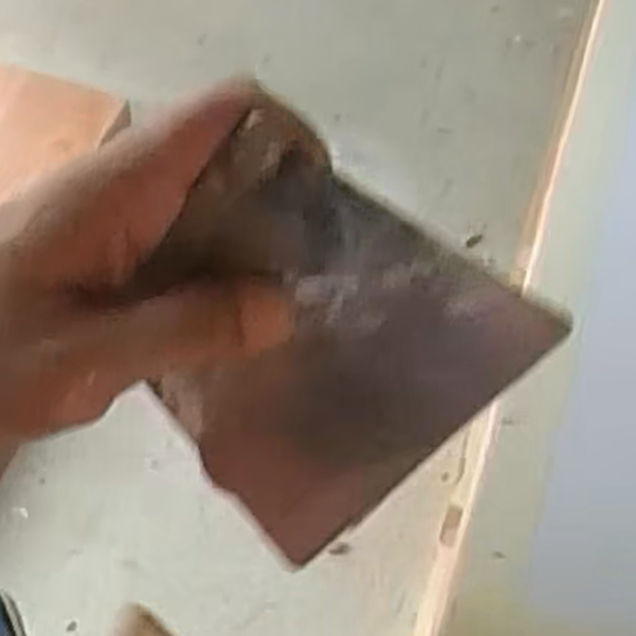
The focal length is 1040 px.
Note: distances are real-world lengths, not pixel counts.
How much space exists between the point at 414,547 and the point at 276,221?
1.063 metres

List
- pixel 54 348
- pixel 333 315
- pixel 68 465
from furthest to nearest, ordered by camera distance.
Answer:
pixel 68 465 > pixel 333 315 > pixel 54 348

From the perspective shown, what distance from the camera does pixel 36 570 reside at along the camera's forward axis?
131.8 centimetres

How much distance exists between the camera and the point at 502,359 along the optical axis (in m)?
0.278

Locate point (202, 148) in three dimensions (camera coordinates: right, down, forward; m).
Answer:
(-0.031, -0.045, 0.275)

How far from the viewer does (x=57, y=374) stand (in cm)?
26.2

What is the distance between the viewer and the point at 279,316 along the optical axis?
0.288 m

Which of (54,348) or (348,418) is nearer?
(54,348)

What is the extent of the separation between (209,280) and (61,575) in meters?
1.128

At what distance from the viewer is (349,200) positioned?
27.7cm

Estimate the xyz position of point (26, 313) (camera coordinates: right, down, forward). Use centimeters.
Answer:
(-7.3, -0.1, 26.2)

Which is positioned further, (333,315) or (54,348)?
(333,315)

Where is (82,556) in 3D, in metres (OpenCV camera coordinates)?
(-0.303, 0.306, 1.332)

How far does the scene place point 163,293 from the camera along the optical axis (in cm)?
27.8

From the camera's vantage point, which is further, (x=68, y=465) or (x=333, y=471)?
(x=68, y=465)

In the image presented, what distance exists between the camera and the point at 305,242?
11.20 inches

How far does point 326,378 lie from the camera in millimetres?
296

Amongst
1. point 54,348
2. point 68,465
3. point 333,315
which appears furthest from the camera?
point 68,465

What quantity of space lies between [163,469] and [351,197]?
1.161 meters

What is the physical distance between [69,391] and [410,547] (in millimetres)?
1078

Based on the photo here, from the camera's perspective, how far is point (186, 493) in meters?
1.383

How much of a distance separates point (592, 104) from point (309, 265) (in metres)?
0.428

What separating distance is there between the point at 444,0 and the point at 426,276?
5.699 ft
